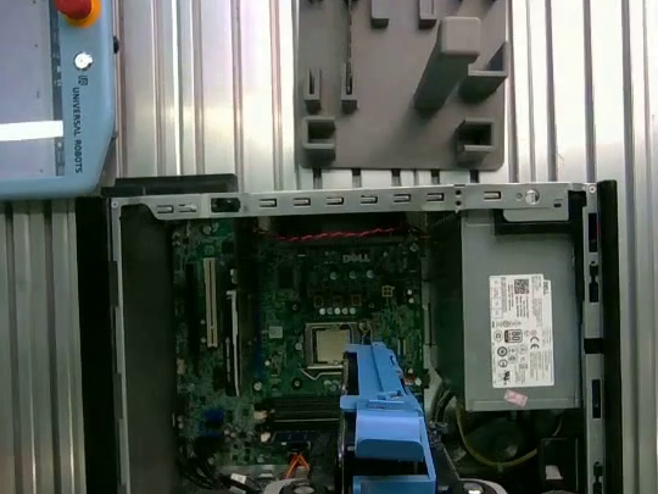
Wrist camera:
Question: Find the motherboard and give the pixel.
Answer: column 312, row 321

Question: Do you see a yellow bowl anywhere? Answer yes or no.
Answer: no

Question: Point to a control pendant, then give the depth in inches.
Answer: column 34, row 78, 18.5 inches

